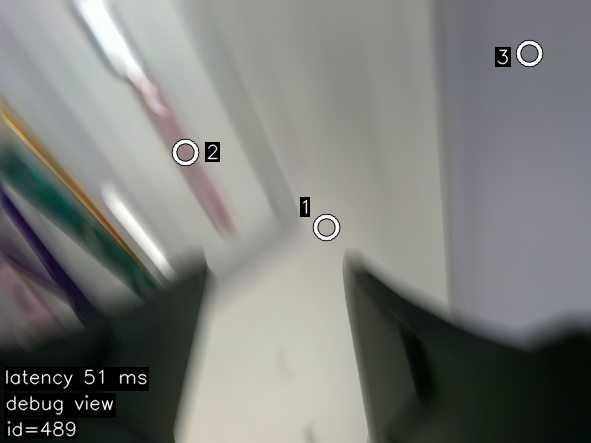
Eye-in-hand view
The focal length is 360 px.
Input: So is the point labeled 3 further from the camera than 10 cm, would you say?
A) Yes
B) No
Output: A
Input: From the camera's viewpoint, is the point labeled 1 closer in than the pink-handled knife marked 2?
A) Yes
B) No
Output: B
